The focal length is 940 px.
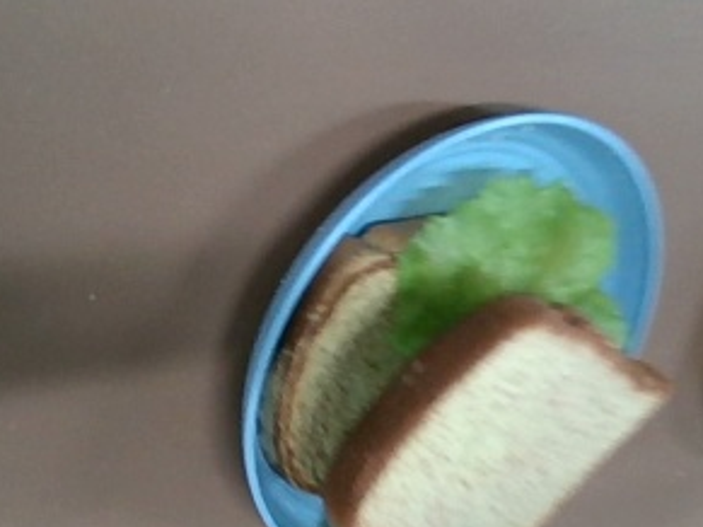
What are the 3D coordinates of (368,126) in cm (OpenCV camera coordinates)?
(0.6, -4.5, 31.7)

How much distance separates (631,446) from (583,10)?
0.266 meters

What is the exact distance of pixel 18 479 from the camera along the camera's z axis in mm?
297

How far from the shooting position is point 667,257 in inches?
17.78

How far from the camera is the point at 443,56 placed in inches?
12.71

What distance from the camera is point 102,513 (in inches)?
12.68

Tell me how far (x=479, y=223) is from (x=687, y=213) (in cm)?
16.3

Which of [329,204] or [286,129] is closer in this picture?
[286,129]

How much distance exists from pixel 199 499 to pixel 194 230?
0.361ft

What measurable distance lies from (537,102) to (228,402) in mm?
160

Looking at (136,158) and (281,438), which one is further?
(281,438)

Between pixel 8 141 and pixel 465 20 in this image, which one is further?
pixel 465 20

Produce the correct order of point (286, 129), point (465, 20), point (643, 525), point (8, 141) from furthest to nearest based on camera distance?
point (643, 525) > point (465, 20) > point (286, 129) > point (8, 141)

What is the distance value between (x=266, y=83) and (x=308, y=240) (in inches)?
2.31

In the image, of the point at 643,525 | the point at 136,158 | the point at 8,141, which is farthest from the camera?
the point at 643,525

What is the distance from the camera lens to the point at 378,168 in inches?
12.90

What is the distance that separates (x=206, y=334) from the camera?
316mm

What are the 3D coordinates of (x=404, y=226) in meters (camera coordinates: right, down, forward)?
(0.019, -0.013, 0.330)

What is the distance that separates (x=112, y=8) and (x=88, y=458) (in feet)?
0.474

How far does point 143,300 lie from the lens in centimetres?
29.6

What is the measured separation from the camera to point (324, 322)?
310mm

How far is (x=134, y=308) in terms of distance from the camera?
295 mm

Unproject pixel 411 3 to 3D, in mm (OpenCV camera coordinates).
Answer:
(19, -82, 307)
